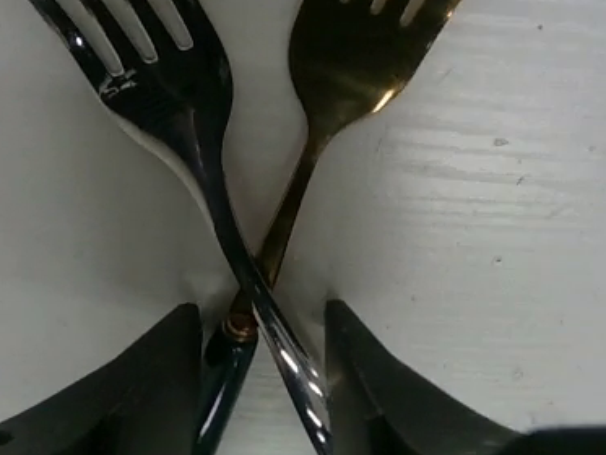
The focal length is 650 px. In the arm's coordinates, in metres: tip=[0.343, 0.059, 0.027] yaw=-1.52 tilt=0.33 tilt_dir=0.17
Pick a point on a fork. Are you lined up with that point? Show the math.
Fork: at (358, 46)
Spot straight below the gripper: (261, 316)
Error right in the picture ≈ 0.019 m
Error up in the picture ≈ 0.063 m
Picture right, in the arm's axes = (cos(yaw), sin(yaw)) = (cos(-1.52), sin(-1.52)) = (0.051, -0.999)
Picture up, in the arm's axes = (-sin(yaw), cos(yaw)) = (0.999, 0.051)
Move = error right × picture right + error up × picture up = 0.019 × (0.051, -0.999) + 0.063 × (0.999, 0.051) = (0.064, -0.016) m
New position = tip + move = (0.343, 0.059) + (0.064, -0.016) = (0.407, 0.043) m
Length of the move = √(0.064² + (-0.016)²) = 0.066 m
Lined up (within 0.02 m)? 0.066 ≥ 0.02, so no
